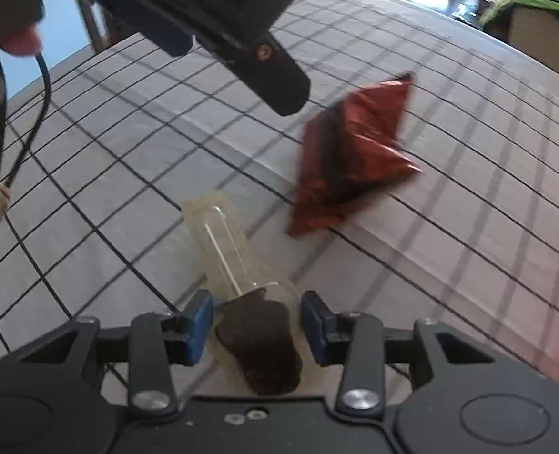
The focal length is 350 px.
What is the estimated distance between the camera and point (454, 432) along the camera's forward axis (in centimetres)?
4.7

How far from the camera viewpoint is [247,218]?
0.215 metres

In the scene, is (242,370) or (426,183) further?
(426,183)

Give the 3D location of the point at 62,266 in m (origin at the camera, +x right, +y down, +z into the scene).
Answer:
(-0.133, 0.025, 0.190)

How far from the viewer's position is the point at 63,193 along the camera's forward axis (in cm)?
22.1

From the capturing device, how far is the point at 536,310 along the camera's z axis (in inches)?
7.17

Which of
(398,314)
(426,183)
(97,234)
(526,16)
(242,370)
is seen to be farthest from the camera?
(526,16)

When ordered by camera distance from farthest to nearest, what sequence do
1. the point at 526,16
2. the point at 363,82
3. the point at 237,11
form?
the point at 526,16
the point at 363,82
the point at 237,11

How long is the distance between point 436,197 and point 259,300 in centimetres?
15.6

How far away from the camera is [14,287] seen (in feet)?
0.585

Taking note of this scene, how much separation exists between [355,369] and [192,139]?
0.221m

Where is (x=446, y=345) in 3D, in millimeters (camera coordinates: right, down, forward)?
(42, 30, 79)

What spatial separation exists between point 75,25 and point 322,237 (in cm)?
204.3

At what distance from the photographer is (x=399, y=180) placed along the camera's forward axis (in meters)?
0.167

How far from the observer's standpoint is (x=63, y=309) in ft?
0.574

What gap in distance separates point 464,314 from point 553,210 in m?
0.141

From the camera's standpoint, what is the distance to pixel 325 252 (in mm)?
204

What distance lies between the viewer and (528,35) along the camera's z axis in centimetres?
121.9

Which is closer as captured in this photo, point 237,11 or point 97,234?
point 237,11

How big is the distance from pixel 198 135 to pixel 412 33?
1.019 ft

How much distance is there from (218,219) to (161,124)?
0.150m

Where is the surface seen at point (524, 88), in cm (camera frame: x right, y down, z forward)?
(29.7, -16.2, 32.7)

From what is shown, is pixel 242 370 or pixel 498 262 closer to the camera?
pixel 242 370
